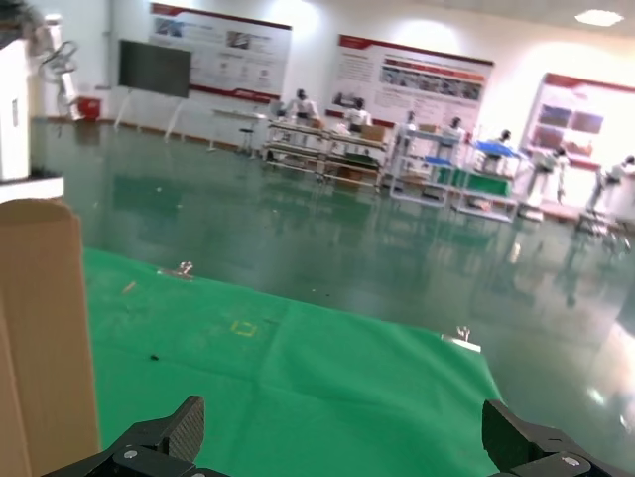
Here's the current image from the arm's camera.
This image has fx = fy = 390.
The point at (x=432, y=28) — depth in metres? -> ~5.75m.
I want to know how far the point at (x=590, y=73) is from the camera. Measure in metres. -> ~5.50m.
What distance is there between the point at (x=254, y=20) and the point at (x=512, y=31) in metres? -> ~3.86m.
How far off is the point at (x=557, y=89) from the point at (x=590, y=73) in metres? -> ~0.51m.
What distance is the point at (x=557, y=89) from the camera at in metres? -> ~5.55m.
